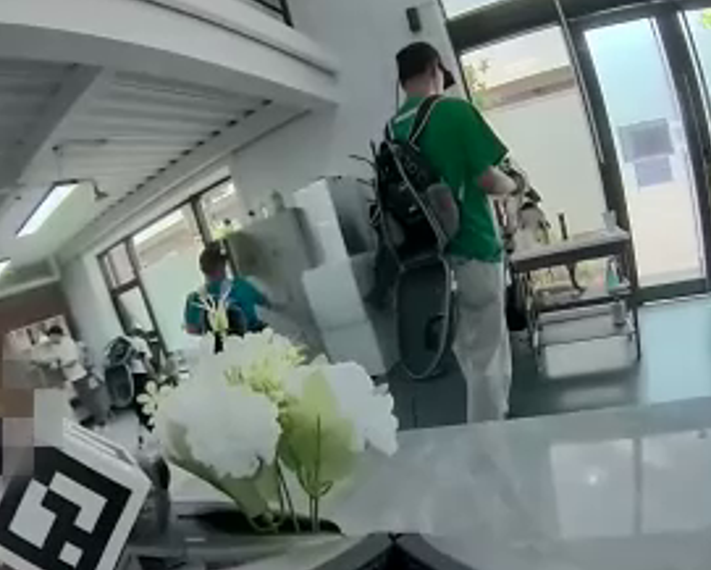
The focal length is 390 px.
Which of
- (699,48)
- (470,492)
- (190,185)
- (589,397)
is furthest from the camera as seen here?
(190,185)

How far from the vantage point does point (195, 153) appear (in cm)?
416.2

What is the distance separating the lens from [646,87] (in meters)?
2.561

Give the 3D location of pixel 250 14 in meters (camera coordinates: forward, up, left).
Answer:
(2.506, 1.844, 0.738)

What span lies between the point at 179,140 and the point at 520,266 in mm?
3409

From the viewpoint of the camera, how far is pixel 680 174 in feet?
8.362

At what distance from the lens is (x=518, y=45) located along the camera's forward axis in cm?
294.0

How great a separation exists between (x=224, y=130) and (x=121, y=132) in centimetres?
105.4

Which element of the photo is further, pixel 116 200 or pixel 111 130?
pixel 116 200

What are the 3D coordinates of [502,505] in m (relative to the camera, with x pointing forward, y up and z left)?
(0.400, -0.258, -0.171)

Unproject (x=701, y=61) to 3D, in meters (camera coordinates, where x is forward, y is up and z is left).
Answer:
(2.260, 1.858, -2.571)

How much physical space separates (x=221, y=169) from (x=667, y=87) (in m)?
4.254

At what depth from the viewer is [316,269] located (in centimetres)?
325.4

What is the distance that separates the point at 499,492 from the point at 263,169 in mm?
3884

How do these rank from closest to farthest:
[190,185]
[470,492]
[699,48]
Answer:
[470,492] → [699,48] → [190,185]

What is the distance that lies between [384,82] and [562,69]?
4.757 feet

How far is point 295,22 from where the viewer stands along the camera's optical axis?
3.436 meters

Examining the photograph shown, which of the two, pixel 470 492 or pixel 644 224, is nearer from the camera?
pixel 470 492

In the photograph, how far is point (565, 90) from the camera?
9.328ft

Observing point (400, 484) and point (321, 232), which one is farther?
point (321, 232)

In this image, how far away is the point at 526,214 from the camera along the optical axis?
8.701ft

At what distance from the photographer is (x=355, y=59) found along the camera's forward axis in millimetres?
3274

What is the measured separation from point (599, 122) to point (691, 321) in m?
1.705
